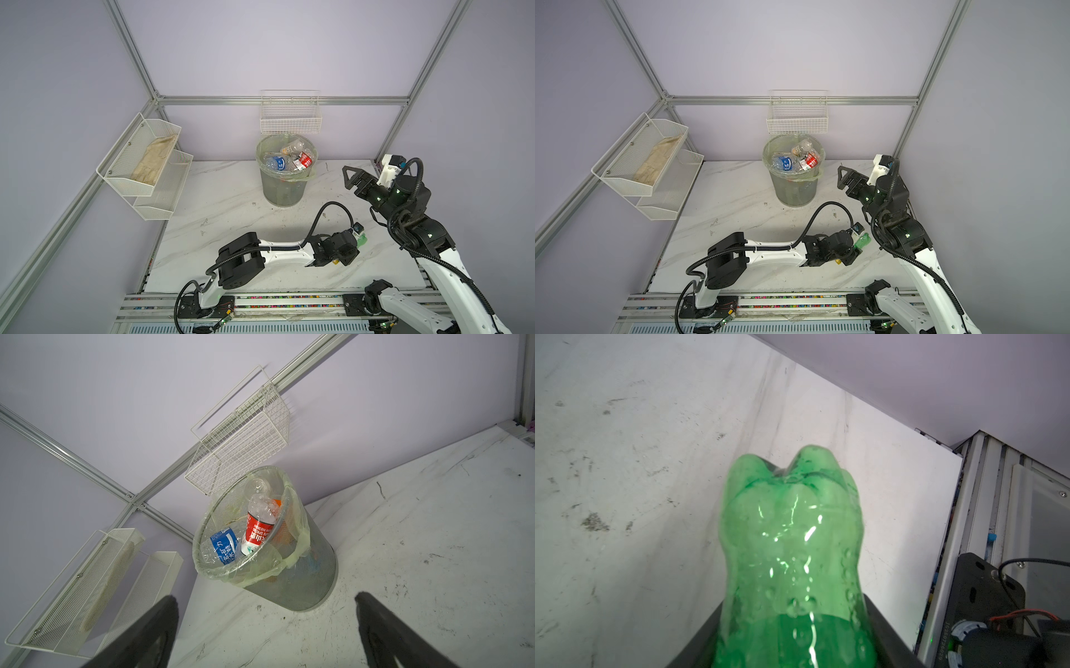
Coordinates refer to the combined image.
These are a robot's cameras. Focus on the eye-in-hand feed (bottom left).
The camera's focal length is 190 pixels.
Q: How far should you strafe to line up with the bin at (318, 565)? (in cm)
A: Something like 12.4 cm right.
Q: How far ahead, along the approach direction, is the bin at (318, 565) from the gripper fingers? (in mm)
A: Approximately 246 mm.
